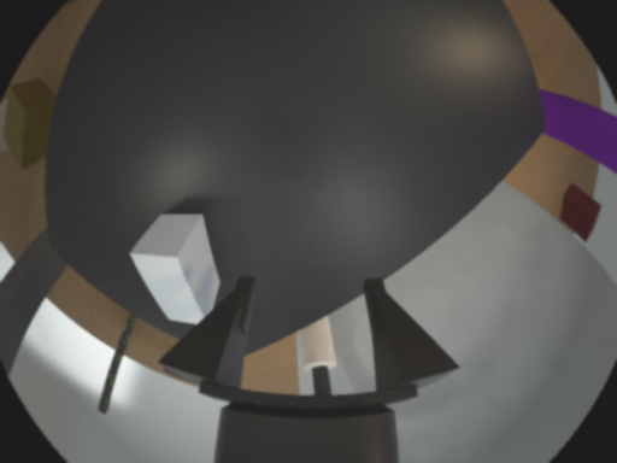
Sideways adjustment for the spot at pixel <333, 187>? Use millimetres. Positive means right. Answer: +22
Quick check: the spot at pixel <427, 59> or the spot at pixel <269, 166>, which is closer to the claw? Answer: spot at pixel <269, 166>
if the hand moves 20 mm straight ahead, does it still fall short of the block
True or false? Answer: True
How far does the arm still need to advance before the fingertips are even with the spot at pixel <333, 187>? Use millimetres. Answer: 124
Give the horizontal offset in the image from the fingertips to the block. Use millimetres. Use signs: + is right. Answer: -118
